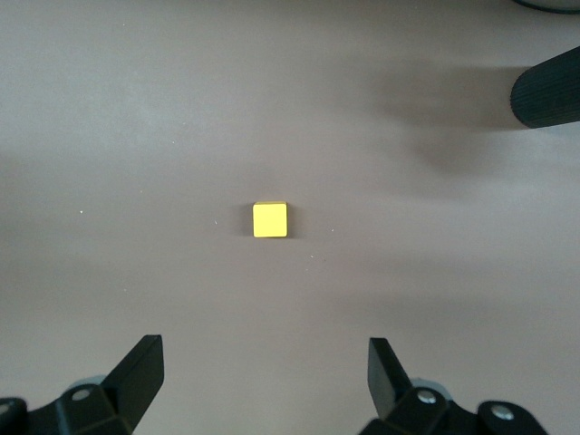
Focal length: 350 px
The block at (270,215) closer than 0.2 metres to the fingertips? Answer yes or no.
no
